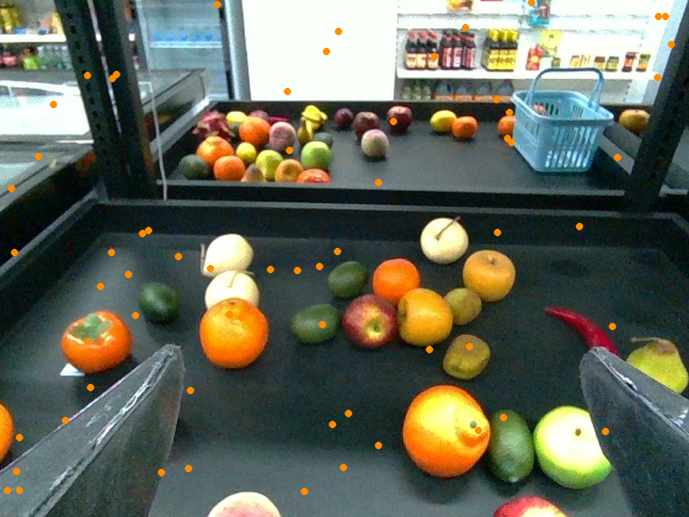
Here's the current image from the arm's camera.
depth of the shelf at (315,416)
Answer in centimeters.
Roughly 63.4 centimeters
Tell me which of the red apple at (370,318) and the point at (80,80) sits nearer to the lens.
The red apple at (370,318)
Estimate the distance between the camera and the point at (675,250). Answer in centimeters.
Roughly 94.4 centimeters
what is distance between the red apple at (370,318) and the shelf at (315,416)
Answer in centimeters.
Roughly 16.2 centimeters
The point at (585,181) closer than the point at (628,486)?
Nope
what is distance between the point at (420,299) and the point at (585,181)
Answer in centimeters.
Roughly 92.1 centimeters
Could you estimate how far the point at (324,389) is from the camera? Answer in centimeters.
Roughly 67.2 centimeters
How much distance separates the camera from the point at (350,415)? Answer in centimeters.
Roughly 63.6 centimeters
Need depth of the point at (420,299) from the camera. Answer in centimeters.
Roughly 74.0 centimeters
